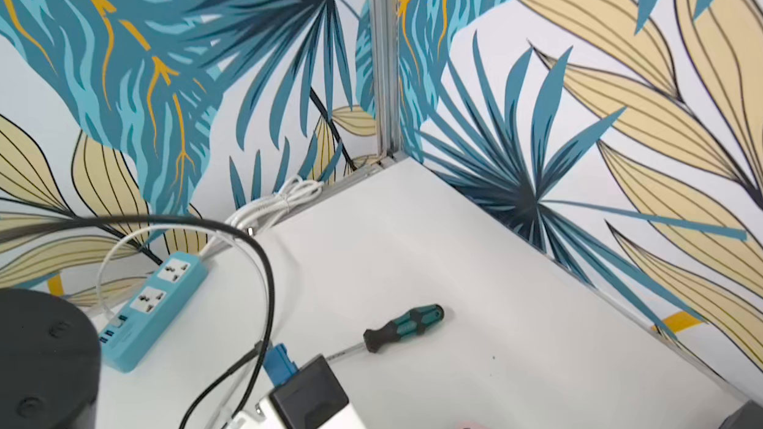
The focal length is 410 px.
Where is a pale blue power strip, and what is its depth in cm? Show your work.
Location: (157, 303)
Opposite edges: (134, 296), (169, 324)
Apparent size = √((169 − 134)² + (324 − 296)²) = 45 px
Actual size ≈ 5.6 cm
Depth = focal length × actual size / apparent size = 410 × 5.6 / 45 = 51.0 cm
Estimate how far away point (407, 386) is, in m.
0.461
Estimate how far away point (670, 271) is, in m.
0.459
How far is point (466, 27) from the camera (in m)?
0.549
